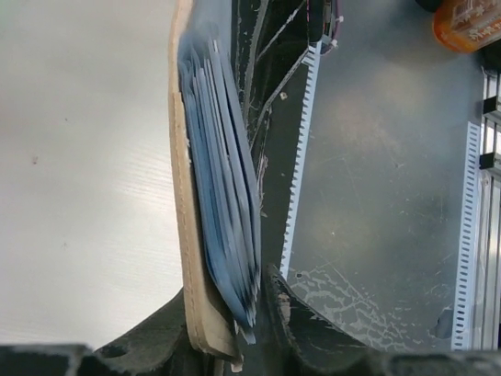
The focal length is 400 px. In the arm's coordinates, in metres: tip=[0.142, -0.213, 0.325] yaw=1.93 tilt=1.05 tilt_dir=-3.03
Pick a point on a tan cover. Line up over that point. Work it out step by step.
Tan cover: pixel (210, 317)
Going straight down, the gripper lands at: (122, 270)
Gap right in the image ≈ -0.024 m (measured in the arm's xy plane; from this camera angle, the point appears right of the landing spot)
Gap up in the image ≈ -0.011 m
Image right, in the arm's axes = (cos(yaw), sin(yaw)) = (cos(1.93), sin(1.93)) = (-0.352, 0.936)
Image up, in the arm's axes = (-sin(yaw), cos(yaw)) = (-0.936, -0.352)
Move = gap right × image right + gap up × image up = -0.024 × (-0.352, 0.936) + (-0.011) × (-0.936, -0.352) = (0.019, -0.019) m
Goal = tip + move = (0.142, -0.213) + (0.019, -0.019) = (0.161, -0.232) m
Length of the move = √(0.019² + (-0.019)²) = 0.027 m
Lined up to begin with (within 0.02 m)? 0.027 ≥ 0.02, so no
